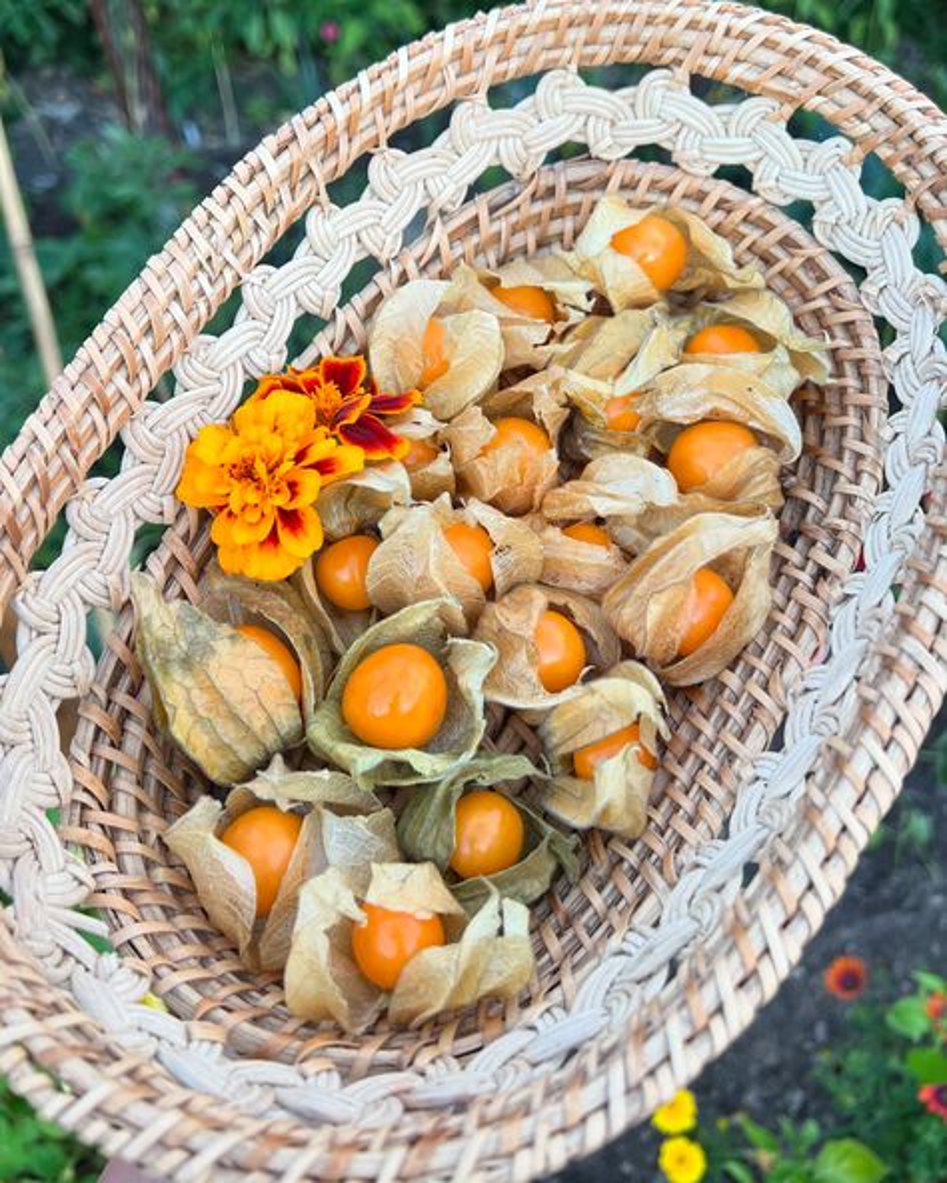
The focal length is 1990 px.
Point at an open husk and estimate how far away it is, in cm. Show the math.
Pixel: (426, 974)
Edge pixels: (290, 952), (530, 948)
Span in the image = √((530 − 290)² + (952 − 948)²) = 240 px
True span ≈ 4.1 cm
Distance from the camera = focal length × true span / span in the image = 1990 × 4.1 / 240 = 34.0 cm
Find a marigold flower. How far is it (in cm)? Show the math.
Pixel: (264, 484)
Edge pixels: (240, 574), (290, 392)
Span in the image = √((290 − 240)² + (574 − 392)²) = 189 px
True span ≈ 3.4 cm
Distance from the camera = focal length × true span / span in the image = 1990 × 3.4 / 189 = 35.8 cm
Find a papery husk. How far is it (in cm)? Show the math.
Pixel: (238, 876)
Edge pixels: (198, 896), (388, 812)
Span in the image = √((388 − 198)² + (896 − 812)²) = 208 px
True span ≈ 3.7 cm
Distance from the camera = focal length × true span / span in the image = 1990 × 3.7 / 208 = 35.4 cm
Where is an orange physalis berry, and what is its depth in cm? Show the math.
Pixel: (264, 848)
Edge pixels: (262, 806), (268, 914)
Span in the image = √((268 − 262)² + (914 − 806)²) = 108 px
True span ≈ 1.9 cm
Distance from the camera = focal length × true span / span in the image = 1990 × 1.9 / 108 = 35.0 cm
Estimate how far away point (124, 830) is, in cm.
36.1
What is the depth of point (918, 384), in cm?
38.4
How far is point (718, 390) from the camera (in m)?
0.39
